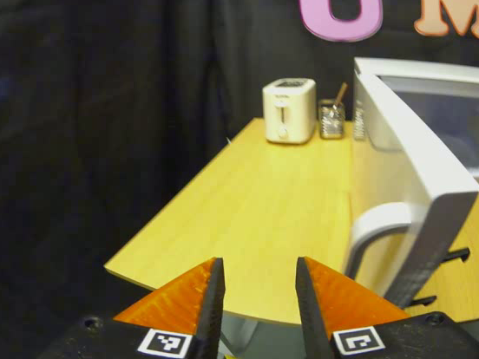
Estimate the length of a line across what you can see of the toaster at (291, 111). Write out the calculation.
Real size ≈ 13.8 cm
Edges: (263, 111), (315, 111)
Size in the image = 315 − 263 = 52 px
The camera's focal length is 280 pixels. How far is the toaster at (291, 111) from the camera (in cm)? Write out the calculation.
Distance from the camera = focal length × real size ÷ size in the image = 280 × 13.8 ÷ 52 = 74.3 cm
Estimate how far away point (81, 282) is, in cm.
50.2
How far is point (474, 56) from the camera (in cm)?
67.7
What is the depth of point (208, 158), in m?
1.094
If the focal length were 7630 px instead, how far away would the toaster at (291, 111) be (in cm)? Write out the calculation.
Distance from the camera = focal length × real size ÷ size in the image = 7630 × 13.8 ÷ 52 = 2024.9 cm
